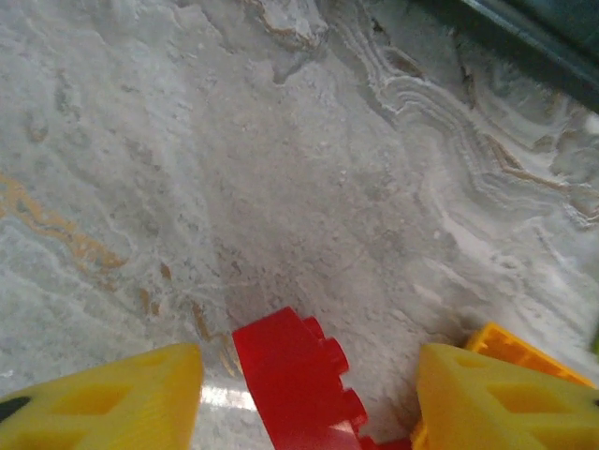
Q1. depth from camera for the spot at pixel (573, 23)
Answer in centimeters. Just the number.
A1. 9.1

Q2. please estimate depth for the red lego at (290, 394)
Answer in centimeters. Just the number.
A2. 8.4

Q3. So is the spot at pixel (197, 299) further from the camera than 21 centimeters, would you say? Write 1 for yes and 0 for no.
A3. 0

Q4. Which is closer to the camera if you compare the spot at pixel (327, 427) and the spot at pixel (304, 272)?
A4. spot at pixel (327, 427)

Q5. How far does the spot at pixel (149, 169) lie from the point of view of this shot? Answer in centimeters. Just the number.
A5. 9.8

